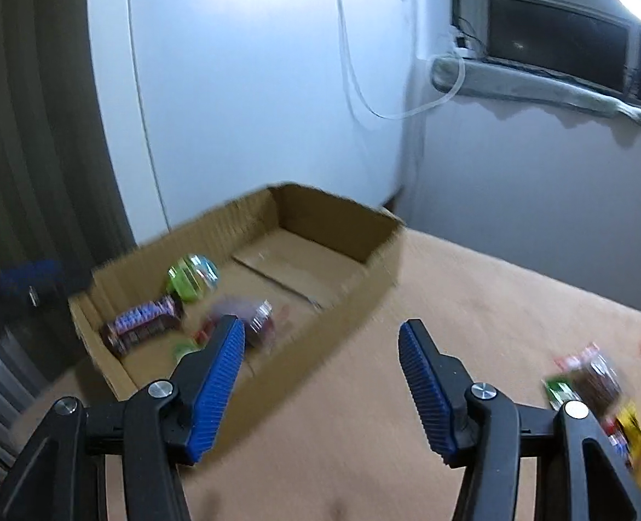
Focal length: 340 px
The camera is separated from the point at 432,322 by 28.0 centimeters.
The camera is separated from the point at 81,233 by 33.2 centimeters.
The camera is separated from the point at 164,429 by 6.6 centimeters.
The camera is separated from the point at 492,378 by 22.6 centimeters.
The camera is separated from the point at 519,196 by 64.7 centimeters.
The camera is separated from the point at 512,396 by 21.1 centimeters.
